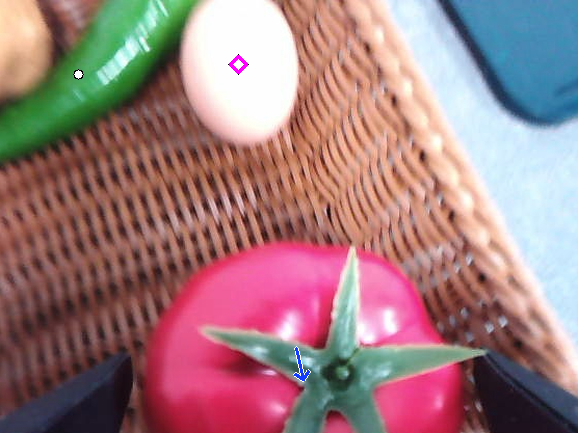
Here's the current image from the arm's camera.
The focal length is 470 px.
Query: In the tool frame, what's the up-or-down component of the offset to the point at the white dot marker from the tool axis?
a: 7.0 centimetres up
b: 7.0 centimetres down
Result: a
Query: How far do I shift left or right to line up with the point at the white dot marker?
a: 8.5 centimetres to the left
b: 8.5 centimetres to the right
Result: a
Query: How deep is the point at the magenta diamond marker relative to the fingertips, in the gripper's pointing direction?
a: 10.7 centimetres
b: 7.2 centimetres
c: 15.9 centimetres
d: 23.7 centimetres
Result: b
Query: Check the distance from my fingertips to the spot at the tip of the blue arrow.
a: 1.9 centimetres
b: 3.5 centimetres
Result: a
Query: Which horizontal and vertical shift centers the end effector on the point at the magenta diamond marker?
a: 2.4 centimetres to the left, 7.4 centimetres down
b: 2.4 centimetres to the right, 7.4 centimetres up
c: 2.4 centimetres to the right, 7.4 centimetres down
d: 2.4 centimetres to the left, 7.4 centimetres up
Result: d
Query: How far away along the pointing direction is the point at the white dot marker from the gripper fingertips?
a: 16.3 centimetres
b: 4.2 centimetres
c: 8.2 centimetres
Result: c
